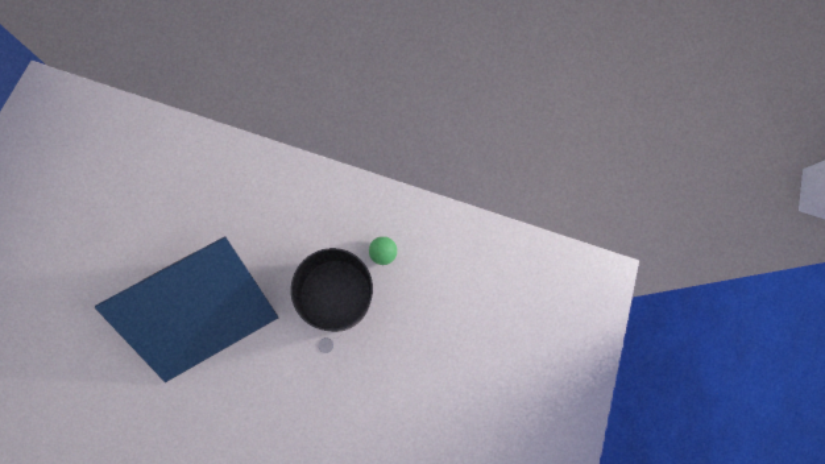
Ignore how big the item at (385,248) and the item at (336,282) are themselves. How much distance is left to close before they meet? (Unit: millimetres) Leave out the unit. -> 19
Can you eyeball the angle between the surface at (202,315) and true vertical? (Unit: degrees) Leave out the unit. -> 44
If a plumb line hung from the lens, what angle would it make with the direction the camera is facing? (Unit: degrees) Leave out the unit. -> 14
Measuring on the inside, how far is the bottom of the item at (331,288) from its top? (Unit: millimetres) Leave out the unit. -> 79
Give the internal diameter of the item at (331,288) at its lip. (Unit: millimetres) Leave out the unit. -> 96
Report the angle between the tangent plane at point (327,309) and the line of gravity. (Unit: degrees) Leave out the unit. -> 90
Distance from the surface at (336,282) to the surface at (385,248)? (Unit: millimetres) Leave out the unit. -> 86
